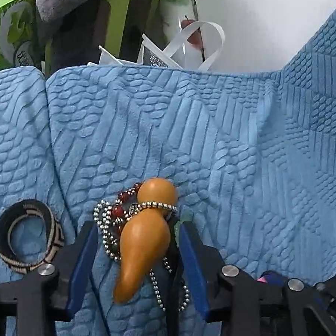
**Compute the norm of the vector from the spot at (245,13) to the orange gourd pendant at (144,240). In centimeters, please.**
About 55.7 cm.

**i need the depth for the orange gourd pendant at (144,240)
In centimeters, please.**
About 12.0 cm.

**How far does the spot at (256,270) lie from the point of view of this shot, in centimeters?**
About 17.2 cm.

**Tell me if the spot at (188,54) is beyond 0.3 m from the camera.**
Yes.

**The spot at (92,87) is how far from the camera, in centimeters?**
About 19.4 cm.

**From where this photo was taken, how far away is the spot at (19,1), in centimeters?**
About 36.2 cm.

